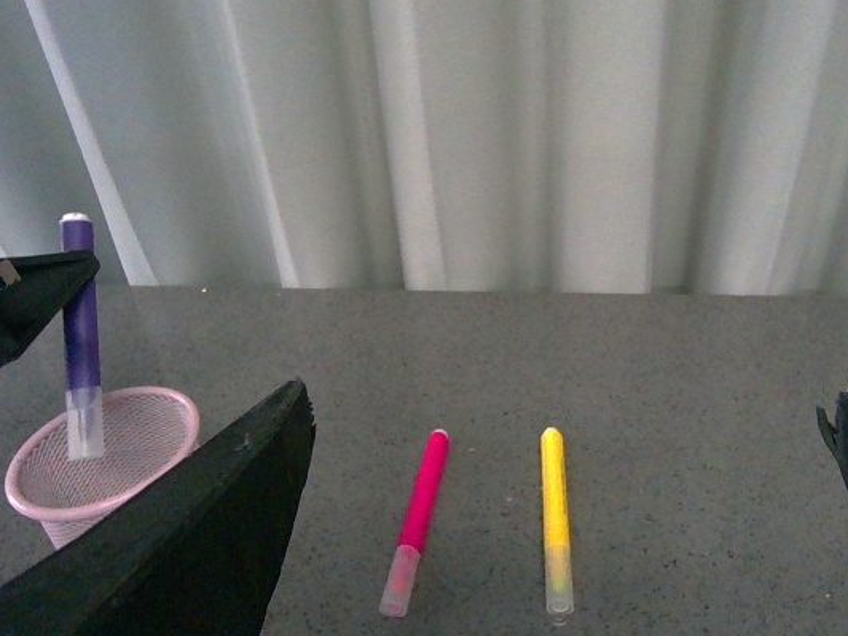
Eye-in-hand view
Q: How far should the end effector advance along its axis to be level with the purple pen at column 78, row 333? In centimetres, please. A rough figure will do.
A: Roughly 21 cm
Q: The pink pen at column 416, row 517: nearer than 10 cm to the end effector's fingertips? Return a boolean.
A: False
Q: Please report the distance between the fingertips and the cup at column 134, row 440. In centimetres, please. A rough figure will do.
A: Roughly 36 cm
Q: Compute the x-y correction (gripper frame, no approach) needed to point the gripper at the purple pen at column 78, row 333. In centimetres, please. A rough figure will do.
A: Left by 25 cm, then down by 14 cm
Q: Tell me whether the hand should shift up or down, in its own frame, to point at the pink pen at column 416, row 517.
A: Down
